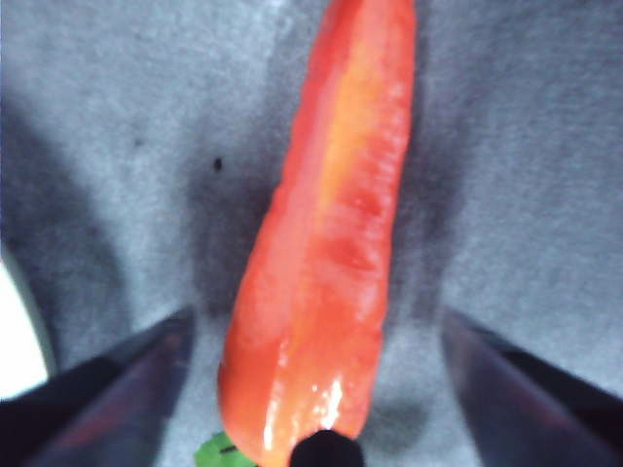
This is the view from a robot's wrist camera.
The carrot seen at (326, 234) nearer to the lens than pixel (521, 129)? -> yes
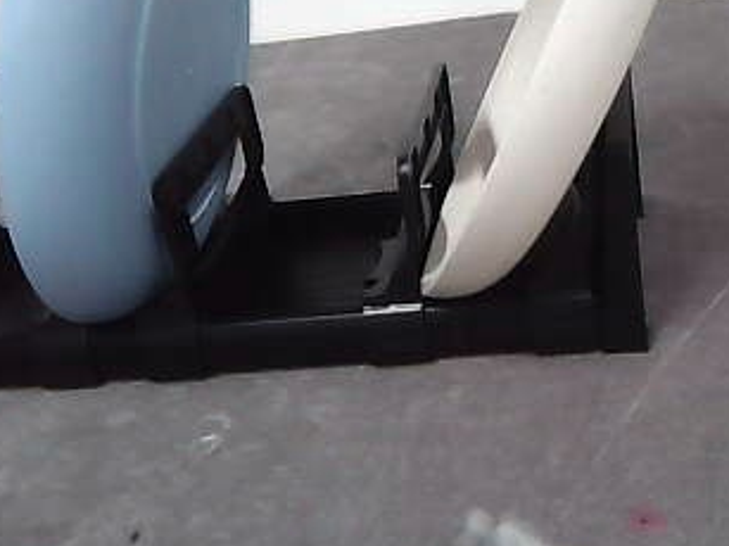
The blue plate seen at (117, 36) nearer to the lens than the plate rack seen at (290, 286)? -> yes
